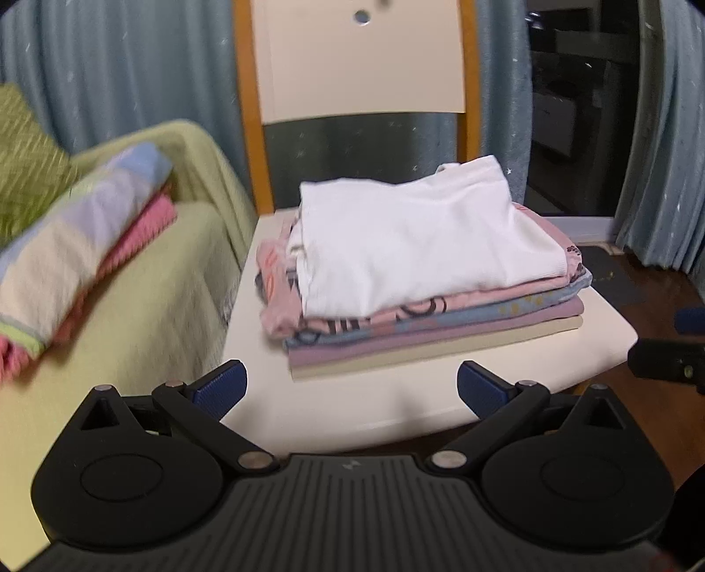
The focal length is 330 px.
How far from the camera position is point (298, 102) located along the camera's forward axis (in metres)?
0.429

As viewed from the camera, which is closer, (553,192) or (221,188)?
(221,188)

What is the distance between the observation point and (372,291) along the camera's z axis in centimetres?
22.9

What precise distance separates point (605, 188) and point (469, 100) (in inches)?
43.51

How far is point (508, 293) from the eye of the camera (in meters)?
0.233

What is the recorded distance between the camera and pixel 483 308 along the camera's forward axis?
0.778 feet

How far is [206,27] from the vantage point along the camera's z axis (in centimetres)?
52.4

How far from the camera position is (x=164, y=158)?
533 millimetres

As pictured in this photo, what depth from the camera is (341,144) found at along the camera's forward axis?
0.605m

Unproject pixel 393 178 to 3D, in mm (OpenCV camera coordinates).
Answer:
(84, -235, 689)

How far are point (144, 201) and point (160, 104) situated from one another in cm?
39.2

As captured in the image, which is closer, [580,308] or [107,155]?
[580,308]

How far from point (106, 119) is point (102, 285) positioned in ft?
1.897

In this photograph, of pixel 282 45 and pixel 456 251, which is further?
pixel 282 45

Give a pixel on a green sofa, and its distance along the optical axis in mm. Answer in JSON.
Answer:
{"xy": [145, 309], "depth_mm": 350}

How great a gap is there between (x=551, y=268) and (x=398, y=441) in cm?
17.9

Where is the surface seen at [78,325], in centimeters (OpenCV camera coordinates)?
(-33.2, 4.8, 29.0)

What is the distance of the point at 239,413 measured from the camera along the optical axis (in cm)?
21.7
